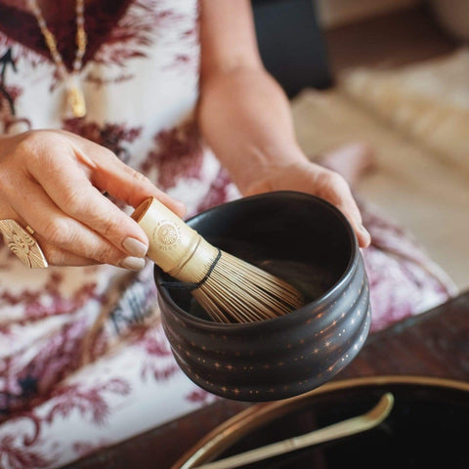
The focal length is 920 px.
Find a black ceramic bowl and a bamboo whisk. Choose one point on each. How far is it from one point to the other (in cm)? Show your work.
Black ceramic bowl: at (293, 334), depth ≈ 47.0 cm
Bamboo whisk: at (212, 270), depth ≈ 51.7 cm
Gap across the image ≈ 5.2 cm
Depth gap = 51.7 - 47.0 = 4.7 cm
Straight-line distance = √(gap across the image² + depth gap²) = √(5.2² + 4.7²) = 7.0 cm
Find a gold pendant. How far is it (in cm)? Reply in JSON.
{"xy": [76, 102], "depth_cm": 73.9}
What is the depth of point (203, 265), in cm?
51.1
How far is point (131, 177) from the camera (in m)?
0.528
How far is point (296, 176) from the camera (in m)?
0.620
